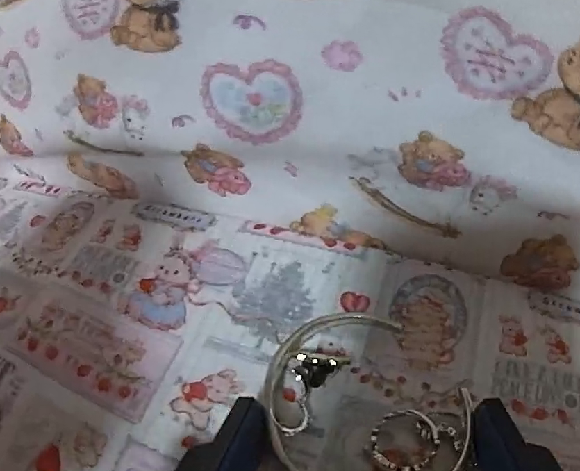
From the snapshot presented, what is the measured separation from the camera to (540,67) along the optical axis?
0.293 ft

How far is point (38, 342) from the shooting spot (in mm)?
143

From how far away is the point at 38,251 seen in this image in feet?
0.599

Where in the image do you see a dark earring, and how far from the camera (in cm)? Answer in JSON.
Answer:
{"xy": [317, 364], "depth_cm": 13.2}

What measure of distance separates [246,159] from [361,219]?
0.157 ft

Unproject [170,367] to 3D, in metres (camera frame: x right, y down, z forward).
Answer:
(-0.042, 0.043, 0.135)

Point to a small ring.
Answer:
(397, 446)

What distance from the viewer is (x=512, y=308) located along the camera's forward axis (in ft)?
0.451

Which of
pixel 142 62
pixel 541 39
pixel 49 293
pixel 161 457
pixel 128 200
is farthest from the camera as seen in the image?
pixel 128 200

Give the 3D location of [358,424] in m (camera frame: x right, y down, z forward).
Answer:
(0.019, 0.056, 0.117)

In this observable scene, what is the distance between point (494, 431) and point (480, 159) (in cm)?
7.7

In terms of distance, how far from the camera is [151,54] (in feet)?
0.433

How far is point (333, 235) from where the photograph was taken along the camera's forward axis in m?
0.168

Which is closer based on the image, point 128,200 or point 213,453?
point 213,453

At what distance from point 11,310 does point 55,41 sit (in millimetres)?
111

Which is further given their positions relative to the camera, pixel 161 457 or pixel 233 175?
pixel 233 175

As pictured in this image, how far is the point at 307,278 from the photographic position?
156mm

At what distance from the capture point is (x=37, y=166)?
215 mm

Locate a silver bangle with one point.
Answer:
(296, 453)

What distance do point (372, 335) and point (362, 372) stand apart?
0.047 ft
